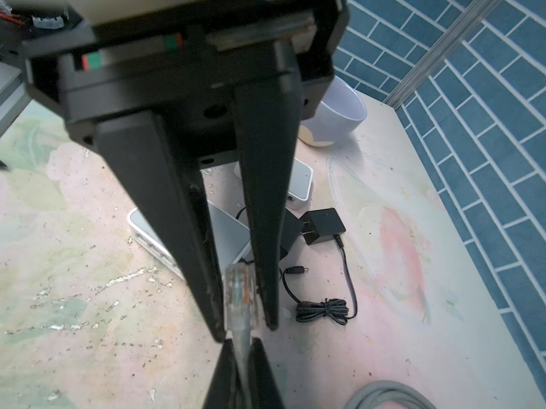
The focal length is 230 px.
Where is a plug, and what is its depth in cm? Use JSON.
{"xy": [322, 224], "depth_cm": 29.6}
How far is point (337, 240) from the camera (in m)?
0.312
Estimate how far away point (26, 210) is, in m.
0.204
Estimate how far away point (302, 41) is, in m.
0.073
